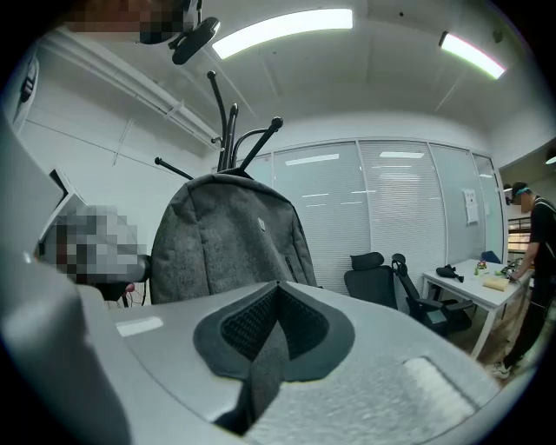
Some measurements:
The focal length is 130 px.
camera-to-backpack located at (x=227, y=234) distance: 17.8 cm
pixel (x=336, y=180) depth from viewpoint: 135.0 cm
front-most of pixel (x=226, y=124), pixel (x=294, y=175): pixel (x=226, y=124)
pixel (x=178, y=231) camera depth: 12.4 cm
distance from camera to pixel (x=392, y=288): 88.6 cm
